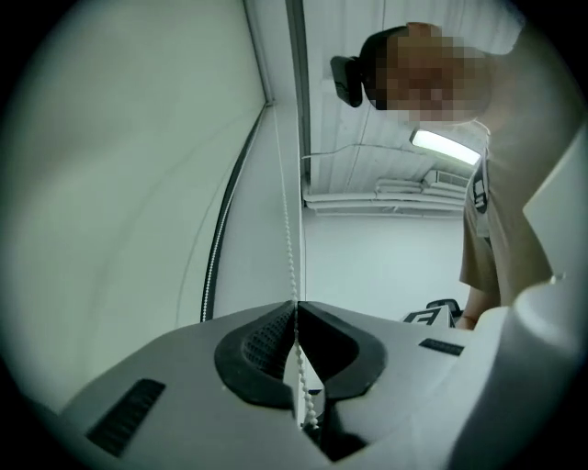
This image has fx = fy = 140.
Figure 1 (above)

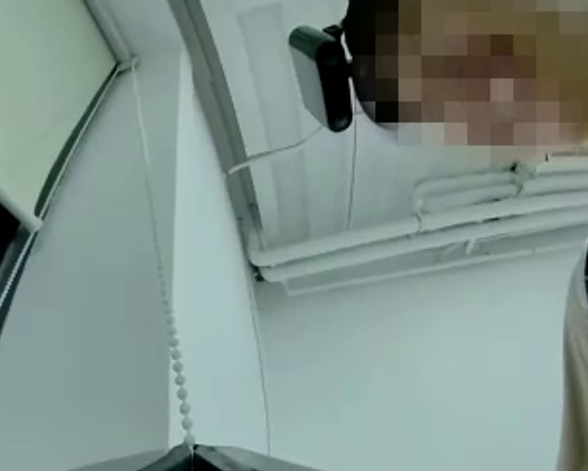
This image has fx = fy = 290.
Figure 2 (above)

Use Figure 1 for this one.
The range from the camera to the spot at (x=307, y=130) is one hundred twenty-five centimetres.
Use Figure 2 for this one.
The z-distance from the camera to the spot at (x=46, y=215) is thirty-six centimetres.
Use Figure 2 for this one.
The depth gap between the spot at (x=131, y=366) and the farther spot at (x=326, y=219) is one hundred eighty-nine centimetres.
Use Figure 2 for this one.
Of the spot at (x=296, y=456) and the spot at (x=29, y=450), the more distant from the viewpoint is the spot at (x=296, y=456).
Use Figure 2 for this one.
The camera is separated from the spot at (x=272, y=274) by one hundred seventy-three centimetres.
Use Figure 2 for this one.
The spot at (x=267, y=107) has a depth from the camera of one hundred forty-three centimetres.
